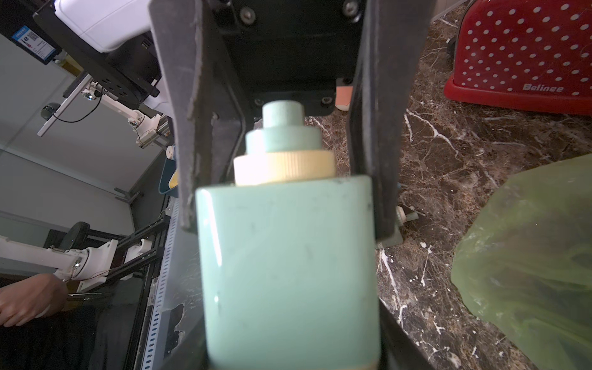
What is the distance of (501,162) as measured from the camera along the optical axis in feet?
1.177

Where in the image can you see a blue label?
(32, 43)

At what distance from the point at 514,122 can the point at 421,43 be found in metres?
0.466

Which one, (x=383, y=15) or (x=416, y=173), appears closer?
(x=383, y=15)

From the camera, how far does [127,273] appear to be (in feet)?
2.472

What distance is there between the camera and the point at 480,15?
12.17 inches

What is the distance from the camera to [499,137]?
0.376m

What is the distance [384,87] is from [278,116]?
0.116 ft

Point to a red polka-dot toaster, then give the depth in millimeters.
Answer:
(525, 49), 306 millimeters

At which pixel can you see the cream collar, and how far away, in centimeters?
[285, 165], 6.0 centimeters

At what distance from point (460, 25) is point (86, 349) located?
4.119 ft

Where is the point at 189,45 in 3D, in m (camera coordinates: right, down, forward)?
(-0.037, -0.045, 0.073)

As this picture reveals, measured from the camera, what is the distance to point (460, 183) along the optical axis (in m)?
0.376

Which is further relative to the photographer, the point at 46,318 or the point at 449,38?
the point at 46,318

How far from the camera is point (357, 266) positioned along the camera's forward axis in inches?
2.33

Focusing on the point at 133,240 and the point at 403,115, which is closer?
the point at 403,115

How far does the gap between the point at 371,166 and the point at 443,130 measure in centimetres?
46.2

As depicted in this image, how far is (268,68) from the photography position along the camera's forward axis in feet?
0.357

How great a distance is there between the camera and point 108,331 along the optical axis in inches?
27.16

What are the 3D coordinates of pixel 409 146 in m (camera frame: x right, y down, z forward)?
(0.241, -0.077, 0.451)
